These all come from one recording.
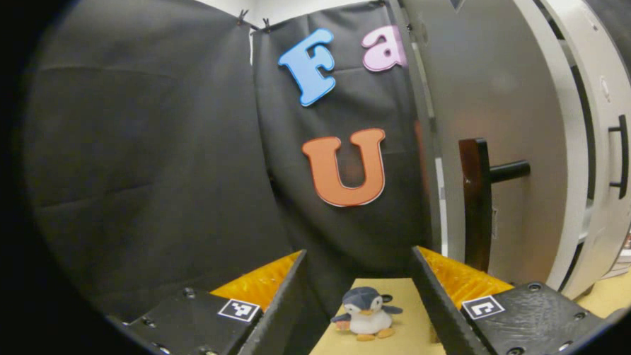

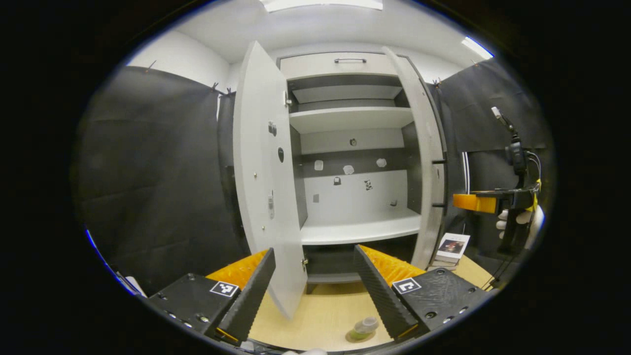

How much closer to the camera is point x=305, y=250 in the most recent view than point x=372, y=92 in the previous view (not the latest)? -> 29.8 cm.
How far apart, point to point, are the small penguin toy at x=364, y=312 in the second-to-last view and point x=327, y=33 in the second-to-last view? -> 113.7 cm.
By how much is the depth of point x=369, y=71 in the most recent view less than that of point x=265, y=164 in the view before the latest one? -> 56.4 cm.
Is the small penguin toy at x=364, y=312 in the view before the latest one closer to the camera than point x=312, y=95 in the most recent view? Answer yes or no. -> Yes.
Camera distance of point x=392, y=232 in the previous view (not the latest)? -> 86.9 cm.
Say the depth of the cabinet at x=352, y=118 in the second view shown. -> 50.3 cm.
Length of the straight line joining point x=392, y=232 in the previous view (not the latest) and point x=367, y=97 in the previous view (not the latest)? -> 62.4 cm.
